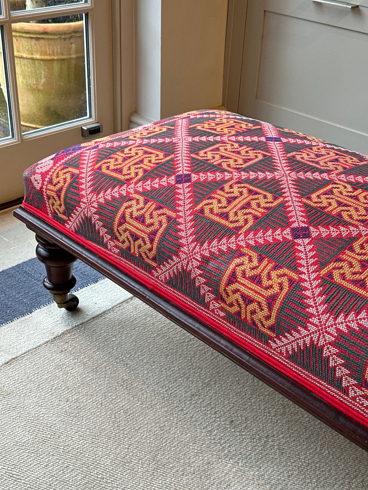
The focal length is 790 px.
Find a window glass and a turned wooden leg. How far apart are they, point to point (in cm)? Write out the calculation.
Window glass: at (52, 70), depth ≈ 239.6 cm
Turned wooden leg: at (57, 273), depth ≈ 179.7 cm
Gap in the image plane ≈ 60.1 cm
Depth gap = 239.6 - 179.7 = 59.9 cm
Total distance = sqrt(gap in the image plane^2 + depth gap^2) = sqrt(60.1^2 + 59.9^2) = 84.9 cm
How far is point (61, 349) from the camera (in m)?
1.81
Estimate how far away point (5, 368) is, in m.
1.75
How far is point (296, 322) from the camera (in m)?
1.34
